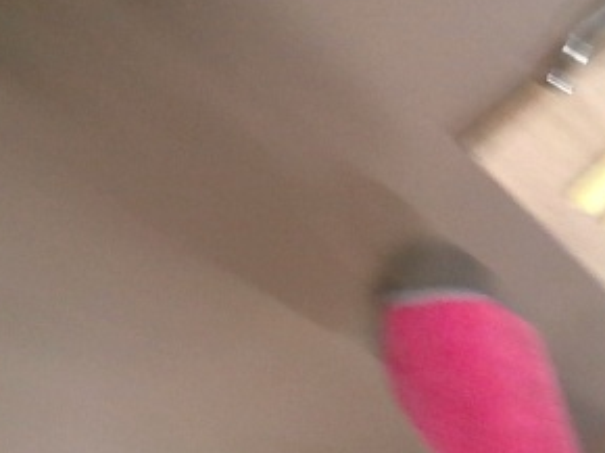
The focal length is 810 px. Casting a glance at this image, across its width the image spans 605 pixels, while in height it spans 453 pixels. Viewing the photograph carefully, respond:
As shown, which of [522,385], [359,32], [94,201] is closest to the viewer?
[359,32]

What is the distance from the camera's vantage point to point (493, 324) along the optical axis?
1.899 ft

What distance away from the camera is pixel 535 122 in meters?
0.501

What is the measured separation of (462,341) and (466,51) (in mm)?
206

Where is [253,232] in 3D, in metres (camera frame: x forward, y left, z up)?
(0.527, 0.032, -0.004)

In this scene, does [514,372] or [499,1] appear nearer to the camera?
[499,1]

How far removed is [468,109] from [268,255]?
0.527ft

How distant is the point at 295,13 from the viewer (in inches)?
16.96

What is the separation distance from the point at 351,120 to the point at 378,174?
4.9 centimetres

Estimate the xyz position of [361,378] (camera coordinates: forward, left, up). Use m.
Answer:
(0.656, -0.049, -0.125)

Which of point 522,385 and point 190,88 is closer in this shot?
point 190,88

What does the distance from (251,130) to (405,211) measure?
0.128 metres

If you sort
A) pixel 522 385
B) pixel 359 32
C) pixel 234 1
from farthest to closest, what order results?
pixel 522 385 → pixel 359 32 → pixel 234 1

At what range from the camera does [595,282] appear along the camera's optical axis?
635 millimetres

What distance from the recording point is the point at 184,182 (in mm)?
488

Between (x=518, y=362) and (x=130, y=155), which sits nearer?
(x=130, y=155)

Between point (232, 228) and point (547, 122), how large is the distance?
0.208 metres

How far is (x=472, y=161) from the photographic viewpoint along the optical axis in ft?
1.727

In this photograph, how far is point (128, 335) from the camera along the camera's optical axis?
564 mm

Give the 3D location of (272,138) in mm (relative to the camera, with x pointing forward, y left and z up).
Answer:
(481, 18, 51)

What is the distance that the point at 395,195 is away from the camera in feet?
1.740

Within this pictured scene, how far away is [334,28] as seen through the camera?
441 millimetres

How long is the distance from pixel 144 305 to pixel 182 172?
114mm
